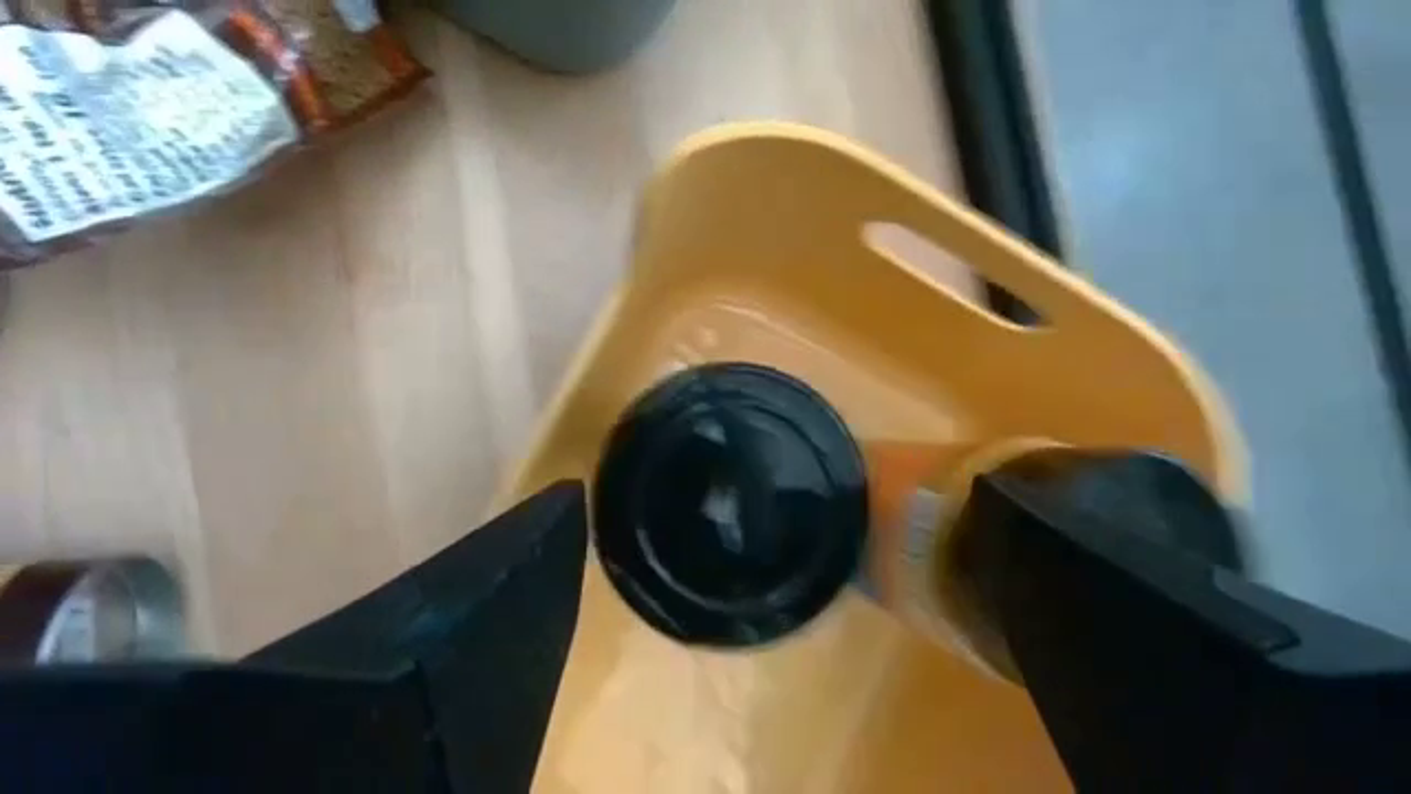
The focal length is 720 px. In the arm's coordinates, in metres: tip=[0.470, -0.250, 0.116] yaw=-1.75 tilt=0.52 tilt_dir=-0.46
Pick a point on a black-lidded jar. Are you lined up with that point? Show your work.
Black-lidded jar: pixel (733, 481)
Going straight down, the gripper lands at: (768, 521)
Offset right in the image ≈ -0.005 m
Offset up in the image ≈ 0.006 m
Image right, in the arm's axes = (cos(yaw), sin(yaw)) = (cos(-1.75), sin(-1.75)) = (-0.178, -0.984)
Image up, in the arm's axes = (-sin(yaw), cos(yaw)) = (0.984, -0.178)
Move = offset right * image right + offset up * image up = -0.005 * (-0.178, -0.984) + 0.006 * (0.984, -0.178) = (0.007, 0.004) m
New position = tip + move = (0.470, -0.250) + (0.007, 0.004) = (0.477, -0.246) m
Length of the move = sqrt(0.007^2 + 0.004^2) = 0.008 m
Lined up (within 0.02 m)? 0.008 < 0.02, so yes
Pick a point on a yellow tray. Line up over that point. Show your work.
Yellow tray: pixel (849, 709)
Going straight down, the gripper lands at: (768, 521)
Offset right in the image ≈ 0.054 m
Offset up in the image ≈ -0.060 m
Image right, in the arm's axes = (cos(yaw), sin(yaw)) = (cos(-1.75), sin(-1.75)) = (-0.178, -0.984)
Image up, in the arm's axes = (-sin(yaw), cos(yaw)) = (0.984, -0.178)
Move = offset right * image right + offset up * image up = 0.054 * (-0.178, -0.984) + (-0.060) * (0.984, -0.178) = (-0.069, -0.042) m
New position = tip + move = (0.470, -0.250) + (-0.069, -0.042) = (0.401, -0.292) m
Length of the move = sqrt((-0.069)^2 + (-0.042)^2) = 0.081 m
Lined up to begin with (within 0.02 m)? 0.081 >= 0.02, so no
